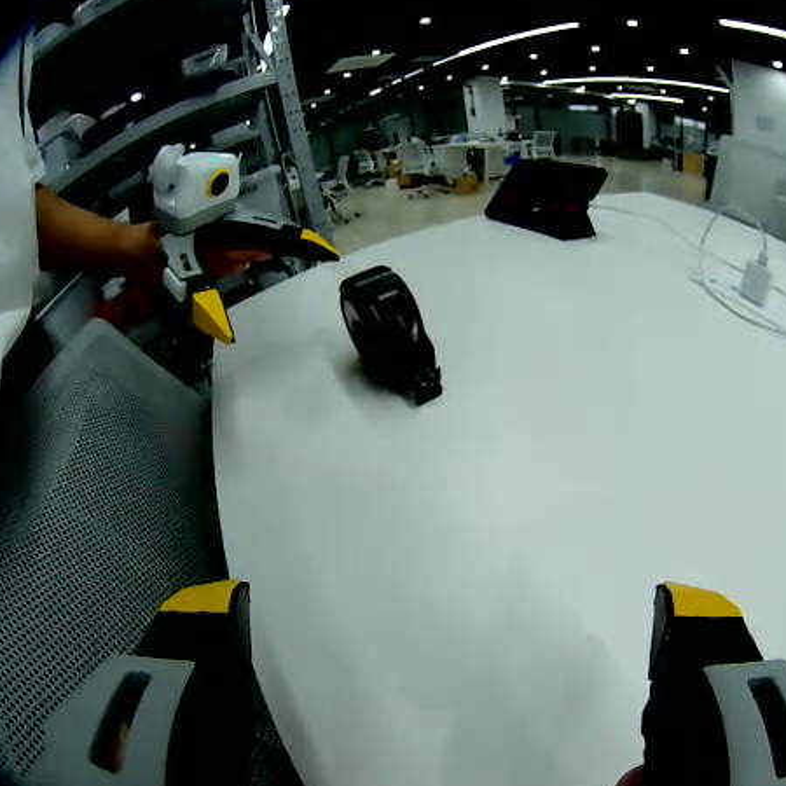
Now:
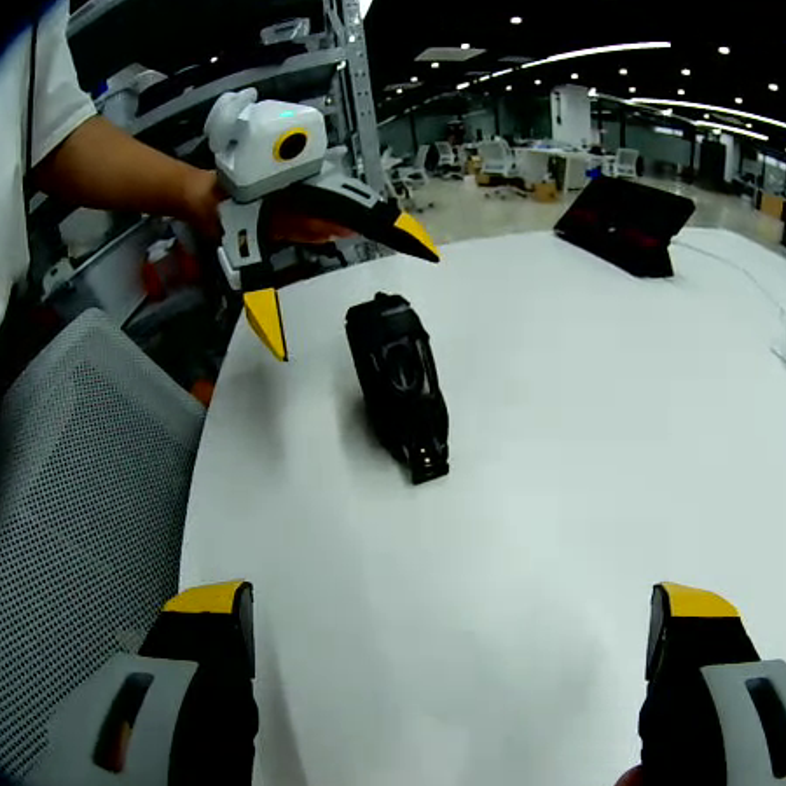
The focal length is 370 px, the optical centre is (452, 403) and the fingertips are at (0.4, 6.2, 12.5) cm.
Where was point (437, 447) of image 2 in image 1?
[430, 374]
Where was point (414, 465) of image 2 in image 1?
[416, 388]
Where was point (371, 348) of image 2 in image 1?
[369, 301]
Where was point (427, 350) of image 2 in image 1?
[412, 301]
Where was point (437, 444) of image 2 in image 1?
[430, 372]
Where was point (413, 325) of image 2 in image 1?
[399, 282]
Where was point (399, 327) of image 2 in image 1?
[383, 282]
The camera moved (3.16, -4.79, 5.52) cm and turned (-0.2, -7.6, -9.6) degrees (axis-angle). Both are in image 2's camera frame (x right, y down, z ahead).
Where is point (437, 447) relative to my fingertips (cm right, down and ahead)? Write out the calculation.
Same point in image 1: (430, 374)
Lens distortion: small
Without the rotation = (430, 374) rotated by (0.2, 7.6, 9.6) degrees = (484, 373)
Disparity in y = 373 - 447 = -74 px
Pixels from centre = 373 - 403 = -30 px
Depth = (focal length * move down - pixels from centre * move ahead) / disparity = (370 * (-4.79) - (-30) * 5.52) / (-74) = (-1772.3 - (-165.6)) / (-74) = -1606.7 / (-74) = 21.7 cm
Right of the camera = (x - centre x) * depth / focal length = (437 - 452) * 21.7 / 370 = -0.9 cm
Down from the camera = (y - centre y) * depth / focal length = (447 - 403) * 21.7 / 370 = 2.6 cm
Offset = (right, down, depth) - fingertips = (-0.9, 2.6, 21.7) - (0.4, 6.2, 12.5) = (-1.3, -3.6, 9.2) cm
Would the fingertips close on that exact spot? no
